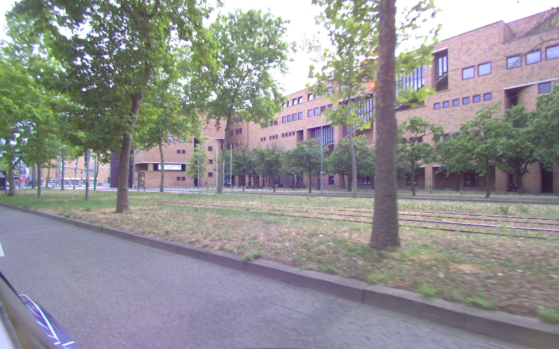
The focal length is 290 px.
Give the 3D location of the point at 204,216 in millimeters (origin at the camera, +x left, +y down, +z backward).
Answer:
(2567, 1521, -10543)

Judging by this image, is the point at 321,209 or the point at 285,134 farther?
the point at 285,134

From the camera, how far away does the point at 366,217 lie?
1052 cm

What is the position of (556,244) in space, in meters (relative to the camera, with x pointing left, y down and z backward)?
(-5.42, 1.33, -5.60)

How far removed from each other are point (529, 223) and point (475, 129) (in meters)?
34.5

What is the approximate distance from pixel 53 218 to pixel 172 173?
2784 inches

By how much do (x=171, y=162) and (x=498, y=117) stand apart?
216ft

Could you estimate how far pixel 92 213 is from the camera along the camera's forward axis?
13.1 metres

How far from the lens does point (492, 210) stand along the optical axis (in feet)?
39.5

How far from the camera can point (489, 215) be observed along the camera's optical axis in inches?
423

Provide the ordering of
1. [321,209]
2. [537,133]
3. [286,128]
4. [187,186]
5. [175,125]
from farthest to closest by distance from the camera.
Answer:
1. [187,186]
2. [286,128]
3. [175,125]
4. [537,133]
5. [321,209]

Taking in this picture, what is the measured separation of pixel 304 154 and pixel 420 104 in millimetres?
26649

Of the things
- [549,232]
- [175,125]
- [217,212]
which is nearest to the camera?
[549,232]

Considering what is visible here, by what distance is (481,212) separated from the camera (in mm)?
11525

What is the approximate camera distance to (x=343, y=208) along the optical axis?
14201 mm

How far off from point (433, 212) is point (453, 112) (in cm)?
3390

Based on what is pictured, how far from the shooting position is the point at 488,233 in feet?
22.7

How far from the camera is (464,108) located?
3828cm

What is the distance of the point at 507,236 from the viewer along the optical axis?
22.1 ft

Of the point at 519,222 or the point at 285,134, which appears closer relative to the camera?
the point at 519,222

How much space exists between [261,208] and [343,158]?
19.2m

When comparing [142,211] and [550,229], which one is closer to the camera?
[550,229]

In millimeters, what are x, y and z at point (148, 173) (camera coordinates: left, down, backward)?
(30886, -82, -70515)
